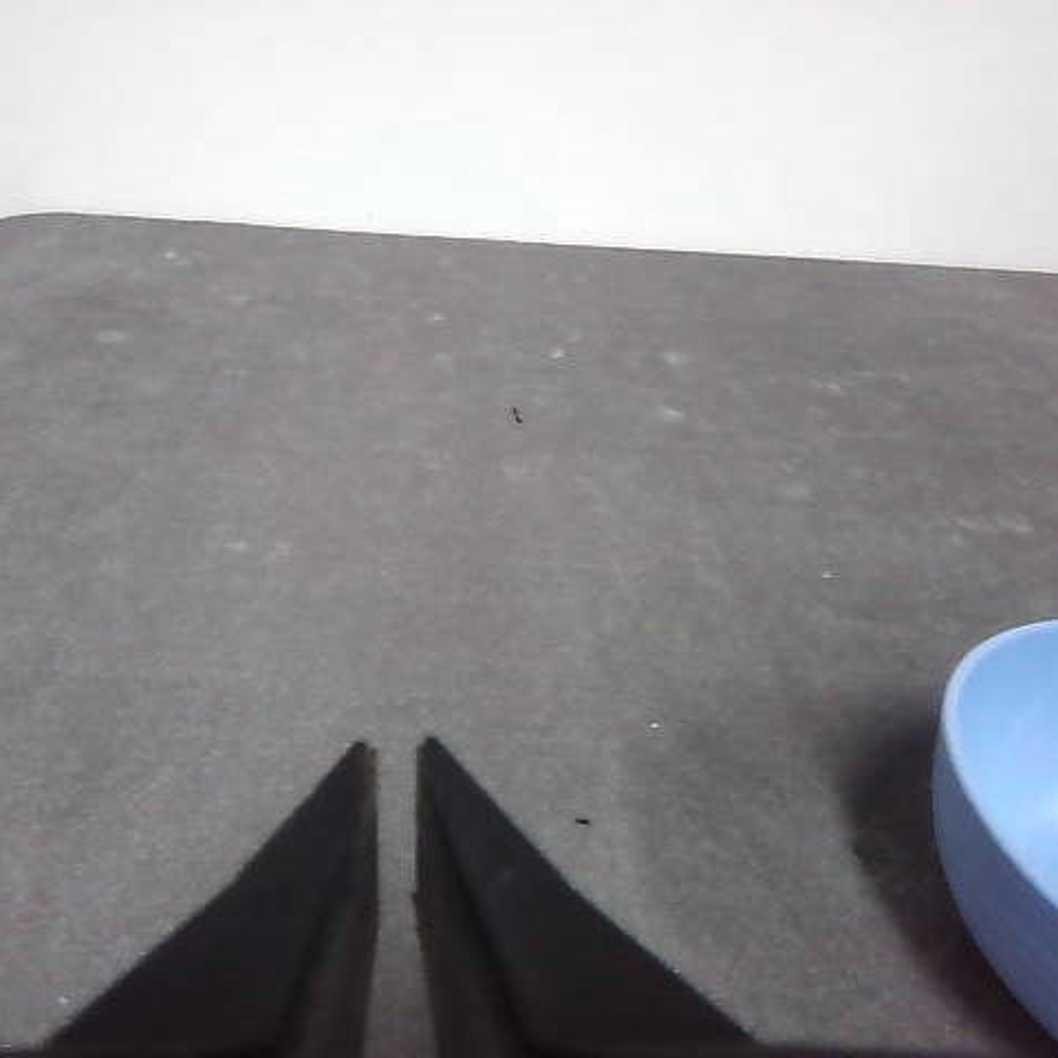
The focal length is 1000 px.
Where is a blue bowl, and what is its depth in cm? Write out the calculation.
Position in the image: (1026, 816)
Edge pixels: (1009, 631), (1009, 988)
Span in pixels = 988 - 631 = 357 px
Real span: about 8.7 cm
Distance from the camera = focal length * real span / span in pixels = 1000 * 8.7 / 357 = 24.4 cm
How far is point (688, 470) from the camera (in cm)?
43.6
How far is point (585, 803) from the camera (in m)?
0.272
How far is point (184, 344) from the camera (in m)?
0.519
